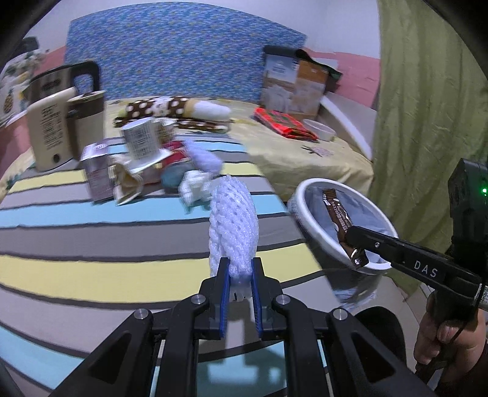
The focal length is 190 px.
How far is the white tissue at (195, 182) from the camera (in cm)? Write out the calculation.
True span ~ 4.0 cm
Opposite edges: (195, 170), (195, 201)
Span in pixels = 201 - 170 = 31 px
Depth = focal length * true span / span in pixels = 190 * 4.0 / 31 = 24.5 cm
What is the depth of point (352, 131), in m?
0.987
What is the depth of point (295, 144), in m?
0.785
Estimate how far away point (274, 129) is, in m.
0.856
